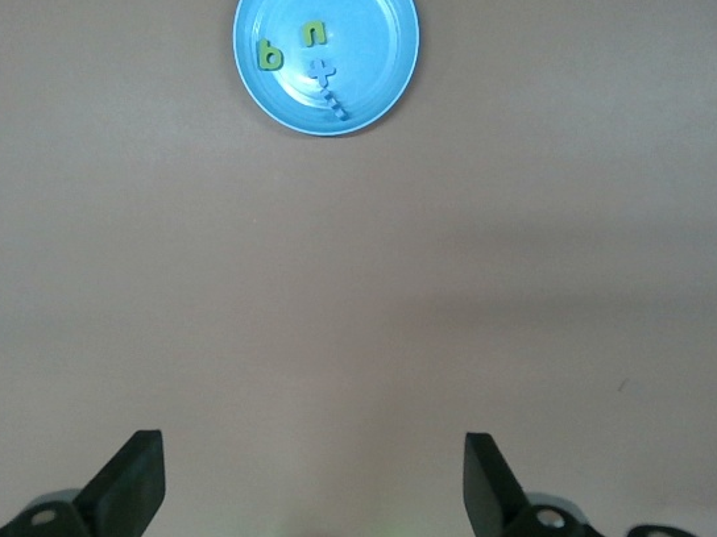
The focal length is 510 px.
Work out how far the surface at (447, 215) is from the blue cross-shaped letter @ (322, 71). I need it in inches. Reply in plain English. As the crow flies, the surface at (447, 215) to the blue cross-shaped letter @ (322, 71) is 8.5 inches.
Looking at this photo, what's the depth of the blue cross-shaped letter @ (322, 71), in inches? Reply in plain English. From the lens, the blue cross-shaped letter @ (322, 71) is about 22.3 inches away.
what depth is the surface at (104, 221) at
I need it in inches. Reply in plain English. Seen from the camera, the surface at (104, 221) lies at a depth of 23.8 inches.
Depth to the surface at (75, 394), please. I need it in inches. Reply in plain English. The surface at (75, 394) lies at roughly 25.6 inches from the camera.
